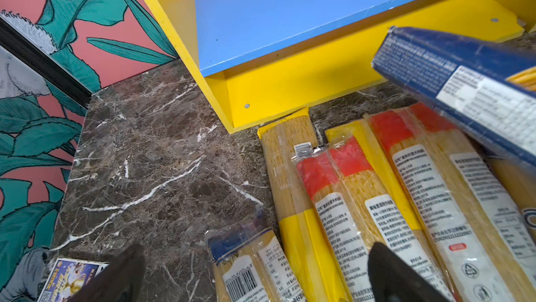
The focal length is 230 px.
**Question:** Where does the slim blue-ended pack sit laterally compared with the fingertips? In centimetres, please.
**Answer:** 14.7 centimeters to the right

**Question:** As the gripper's camera sees it, which way, up or down, to aim at the slim blue-ended pack?
**Answer:** up

**Question:** Tool tip moves 4 centimeters along its heading. Still short of the slim blue-ended pack afterwards? (yes/no)
**Answer:** yes

